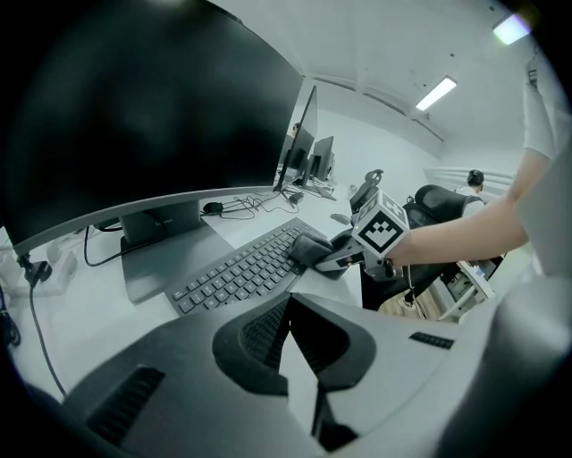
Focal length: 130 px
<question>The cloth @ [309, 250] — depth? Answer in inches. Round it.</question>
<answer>About 11 inches</answer>
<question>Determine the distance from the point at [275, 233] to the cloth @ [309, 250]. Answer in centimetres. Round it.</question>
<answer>About 11 centimetres</answer>
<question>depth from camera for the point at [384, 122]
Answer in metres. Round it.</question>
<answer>About 2.31 metres</answer>
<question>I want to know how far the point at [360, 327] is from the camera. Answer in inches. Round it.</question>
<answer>About 2 inches</answer>
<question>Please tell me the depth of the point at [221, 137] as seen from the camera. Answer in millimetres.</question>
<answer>About 191 millimetres</answer>
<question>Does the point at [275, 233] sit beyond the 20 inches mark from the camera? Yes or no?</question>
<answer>No</answer>
